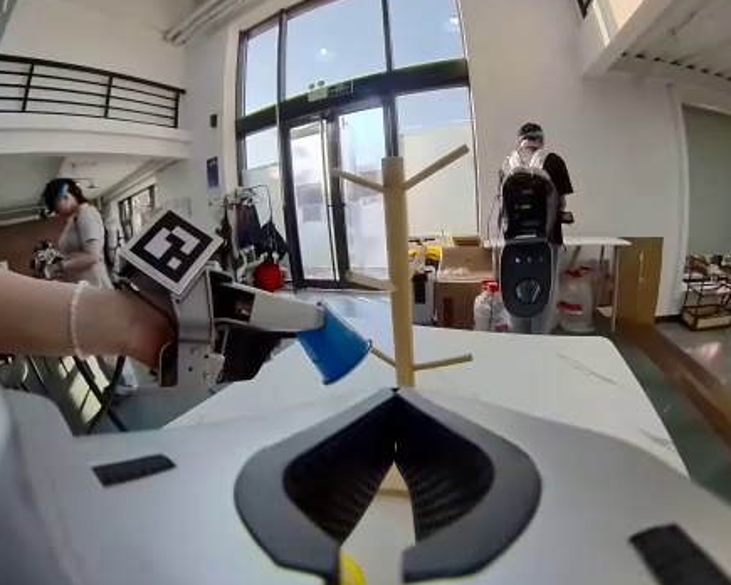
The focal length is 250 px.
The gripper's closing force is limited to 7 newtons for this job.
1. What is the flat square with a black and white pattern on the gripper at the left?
A printed tracking marker
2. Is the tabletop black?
No, the tabletop is white.
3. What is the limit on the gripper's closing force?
The closing force is limited to 7 newtons.
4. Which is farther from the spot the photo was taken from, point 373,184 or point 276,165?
Point 276,165
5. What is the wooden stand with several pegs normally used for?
It is normally used for hanging things such as mugs or cups.
